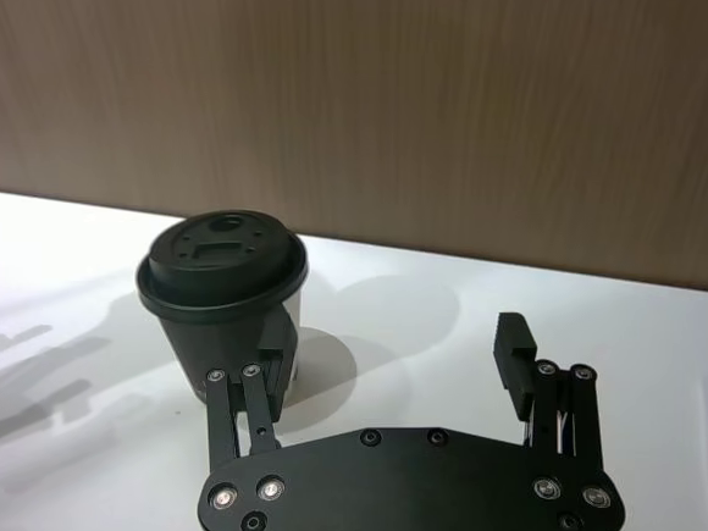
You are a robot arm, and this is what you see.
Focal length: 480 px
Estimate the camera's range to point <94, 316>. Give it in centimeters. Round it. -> 38
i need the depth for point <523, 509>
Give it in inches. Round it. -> 4
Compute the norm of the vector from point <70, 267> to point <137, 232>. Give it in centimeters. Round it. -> 7
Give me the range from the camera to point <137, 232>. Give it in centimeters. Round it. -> 49
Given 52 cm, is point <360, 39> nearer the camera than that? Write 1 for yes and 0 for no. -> 1
